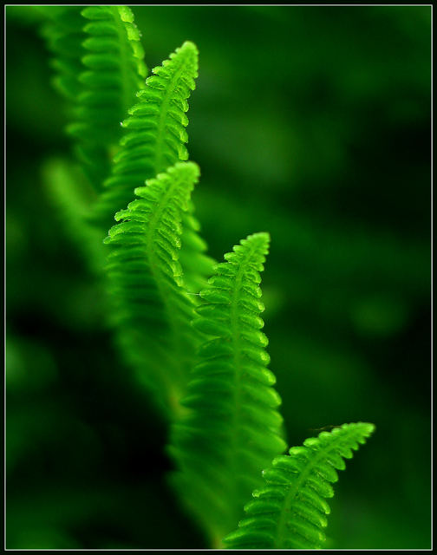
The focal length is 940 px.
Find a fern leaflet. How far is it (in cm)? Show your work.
Position in the image: (229, 397)
Edges: (213, 543), (250, 236)
Span in pixels = √((250 - 213)² + (543 - 236)²) = 309 px
Actual span ≈ 5.5 cm
Depth = focal length · actual span / span in pixels = 940 · 5.5 / 309 = 16.7 cm
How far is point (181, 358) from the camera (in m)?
0.18
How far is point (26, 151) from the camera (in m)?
0.24
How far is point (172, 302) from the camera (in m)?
0.17
